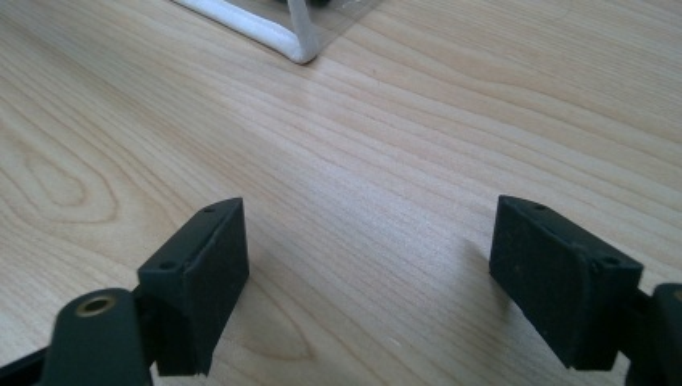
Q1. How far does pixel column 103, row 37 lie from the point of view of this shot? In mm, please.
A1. 157mm

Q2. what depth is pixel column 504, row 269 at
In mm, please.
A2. 87mm

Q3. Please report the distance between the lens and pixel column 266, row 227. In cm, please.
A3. 11.0cm

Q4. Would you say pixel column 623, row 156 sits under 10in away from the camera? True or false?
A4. true

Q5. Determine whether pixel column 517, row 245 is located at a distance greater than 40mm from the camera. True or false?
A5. true

